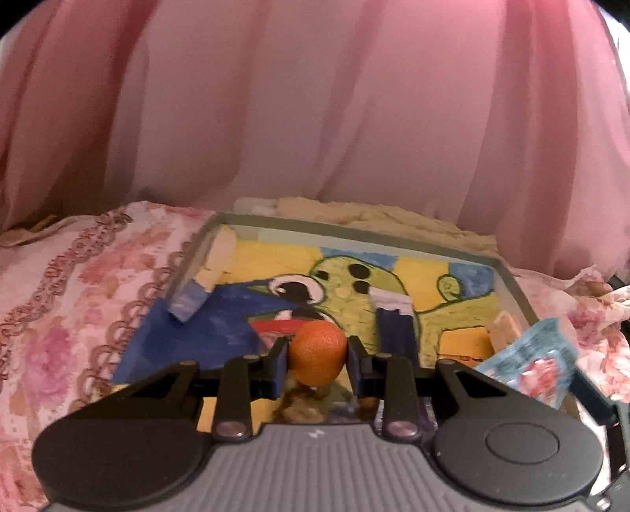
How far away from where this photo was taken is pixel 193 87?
0.30 m

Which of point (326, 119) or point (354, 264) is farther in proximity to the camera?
point (326, 119)

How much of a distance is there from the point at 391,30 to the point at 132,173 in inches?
17.07

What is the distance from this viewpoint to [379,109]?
37.0cm

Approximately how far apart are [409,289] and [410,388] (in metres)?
0.23

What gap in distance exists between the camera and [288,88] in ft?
1.22

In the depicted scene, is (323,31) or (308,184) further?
(308,184)

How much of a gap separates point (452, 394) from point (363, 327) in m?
0.18

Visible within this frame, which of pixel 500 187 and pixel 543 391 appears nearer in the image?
pixel 543 391

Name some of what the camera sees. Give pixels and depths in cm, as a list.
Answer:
- orange [318, 358]: 13.5 cm
- painted tray [356, 232]: 32.1 cm

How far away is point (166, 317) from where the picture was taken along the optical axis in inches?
7.70

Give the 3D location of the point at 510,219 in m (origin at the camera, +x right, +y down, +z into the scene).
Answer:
(0.362, -0.102, 0.454)

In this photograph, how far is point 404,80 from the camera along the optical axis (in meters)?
0.33

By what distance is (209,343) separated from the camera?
21.3cm

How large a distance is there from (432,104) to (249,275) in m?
0.35

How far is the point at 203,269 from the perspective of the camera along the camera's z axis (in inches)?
10.15

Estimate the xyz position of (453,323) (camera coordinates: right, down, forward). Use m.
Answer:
(0.138, 0.050, 0.273)

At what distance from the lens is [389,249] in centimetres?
32.8
